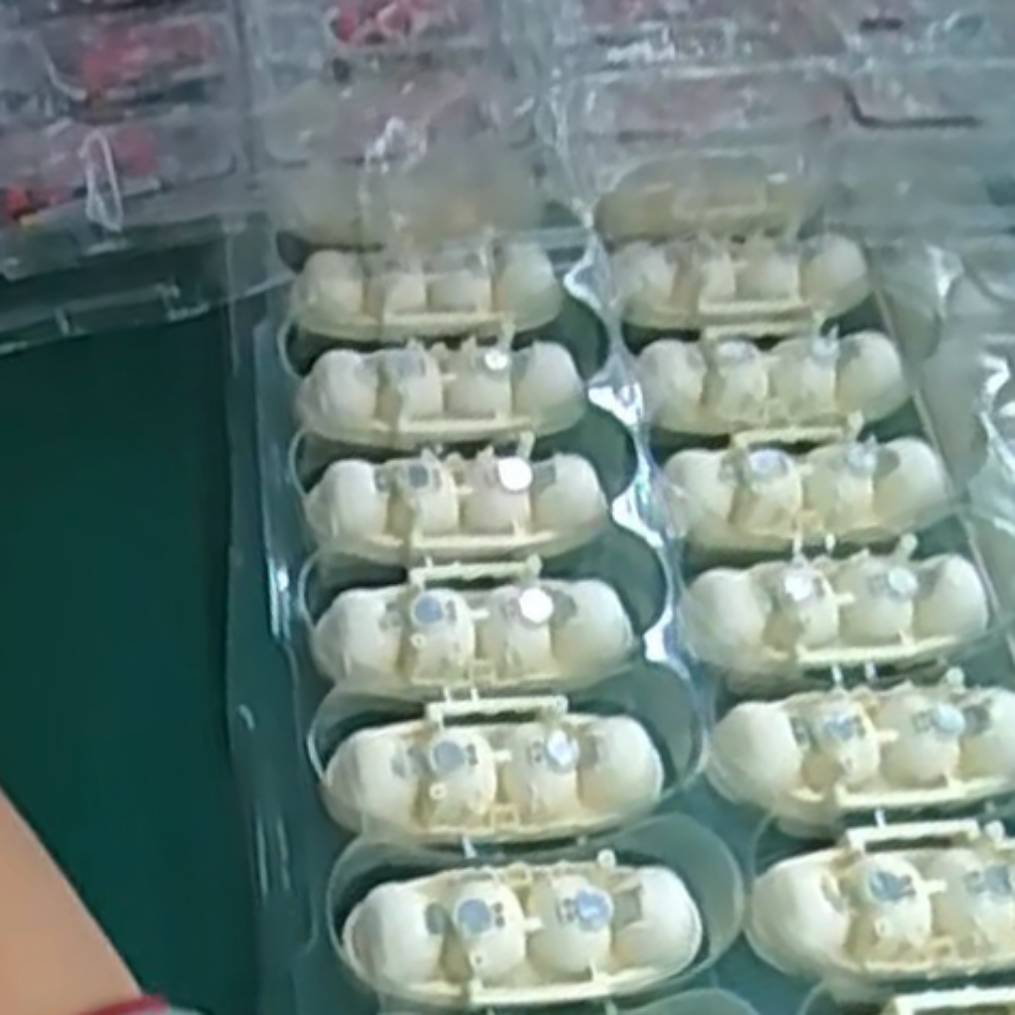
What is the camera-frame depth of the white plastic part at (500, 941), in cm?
27.8
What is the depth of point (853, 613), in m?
0.313
